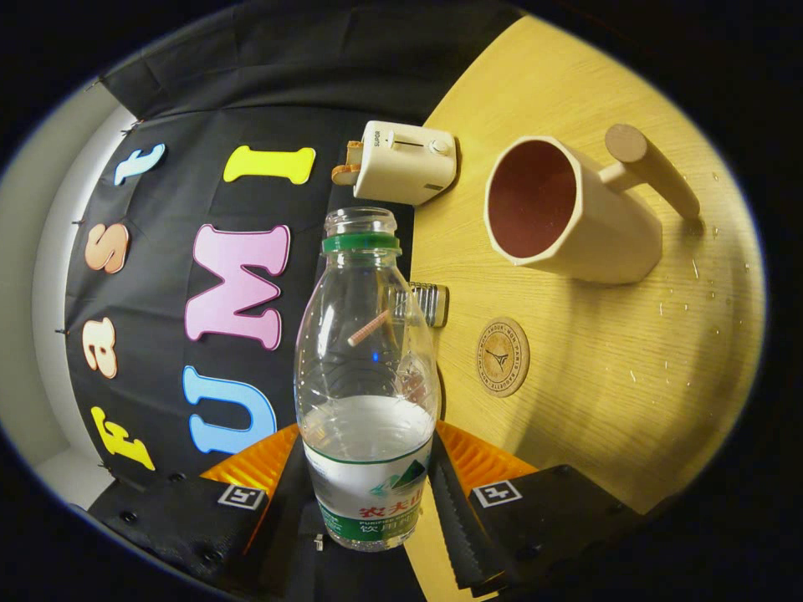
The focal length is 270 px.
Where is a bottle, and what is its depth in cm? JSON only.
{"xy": [366, 379], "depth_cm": 9.3}
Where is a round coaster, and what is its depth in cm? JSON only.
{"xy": [503, 341], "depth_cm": 28.5}
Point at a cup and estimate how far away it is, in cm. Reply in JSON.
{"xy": [575, 228], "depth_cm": 8.5}
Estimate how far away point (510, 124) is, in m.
0.258
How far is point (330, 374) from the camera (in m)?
0.094
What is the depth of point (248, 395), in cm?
63.3
